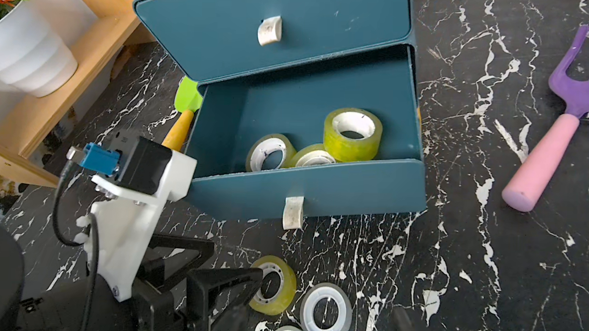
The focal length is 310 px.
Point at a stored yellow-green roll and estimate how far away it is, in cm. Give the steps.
Position in the image: (348, 149)
Edges: (323, 135), (381, 135)
Size in the image = 381 - 323 = 58 px
Real size ≈ 4.5 cm
Distance from the camera = focal length * real size / size in the image = 310 * 4.5 / 58 = 24.1 cm
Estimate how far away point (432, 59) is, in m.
0.408
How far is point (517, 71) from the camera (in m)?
0.356
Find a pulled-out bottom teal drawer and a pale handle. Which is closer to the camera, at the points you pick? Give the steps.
Pulled-out bottom teal drawer: pixel (280, 102), depth ≈ 32.0 cm
Pale handle: pixel (525, 187), depth ≈ 26.2 cm
Comparison: 26.2 < 32.0
Closer to the camera: pale handle
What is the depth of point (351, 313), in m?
0.274
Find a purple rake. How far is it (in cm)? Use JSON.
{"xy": [586, 98], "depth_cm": 30.2}
